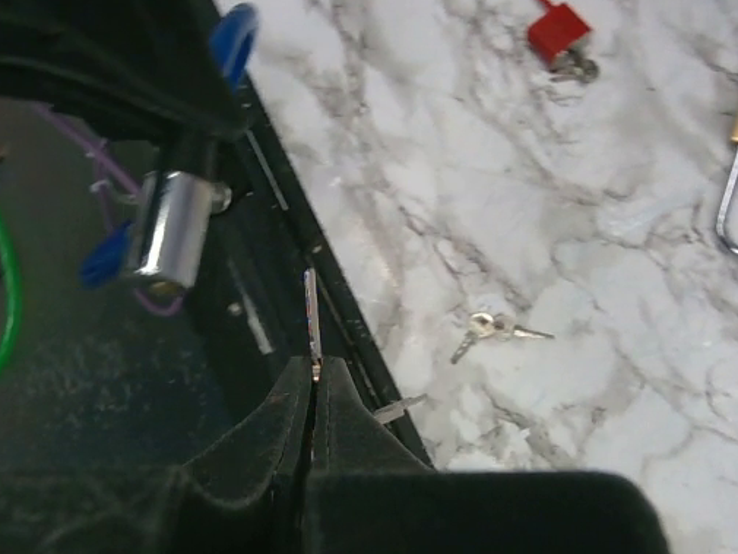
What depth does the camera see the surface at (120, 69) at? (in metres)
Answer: Looks like 0.178 metres.
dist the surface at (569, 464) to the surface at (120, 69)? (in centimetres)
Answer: approx 37.0 centimetres
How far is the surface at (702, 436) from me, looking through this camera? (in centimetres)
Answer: Roughly 37.8 centimetres from the viewpoint.
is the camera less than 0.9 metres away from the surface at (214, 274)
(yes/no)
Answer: yes
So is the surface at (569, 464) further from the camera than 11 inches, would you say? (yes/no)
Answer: yes
